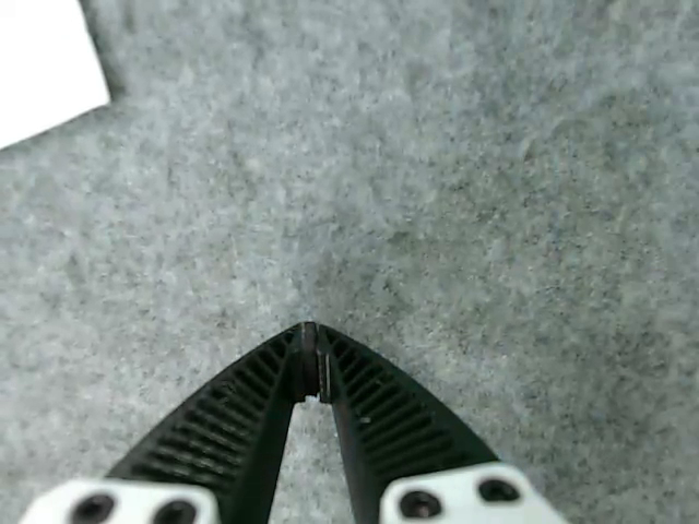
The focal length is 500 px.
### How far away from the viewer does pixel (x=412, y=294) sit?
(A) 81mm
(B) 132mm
(B) 132mm

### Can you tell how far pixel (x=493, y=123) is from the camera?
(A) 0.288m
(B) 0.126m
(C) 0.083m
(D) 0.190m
(B) 0.126m

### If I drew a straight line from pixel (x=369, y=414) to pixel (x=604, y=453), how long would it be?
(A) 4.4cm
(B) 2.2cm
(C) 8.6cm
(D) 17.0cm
(C) 8.6cm

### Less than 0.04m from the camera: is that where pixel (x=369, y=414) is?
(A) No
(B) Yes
(A) No

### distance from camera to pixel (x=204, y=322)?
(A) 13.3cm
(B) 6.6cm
(A) 13.3cm

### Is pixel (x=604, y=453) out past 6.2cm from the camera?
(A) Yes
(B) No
(A) Yes

